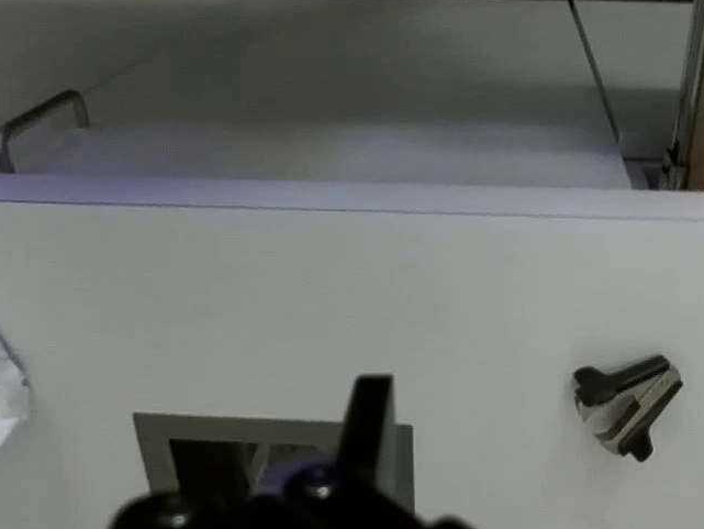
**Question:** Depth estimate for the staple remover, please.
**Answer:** The camera is 42.2 centimeters from the staple remover.

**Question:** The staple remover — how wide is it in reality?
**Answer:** Roughly 4.9 centimeters.

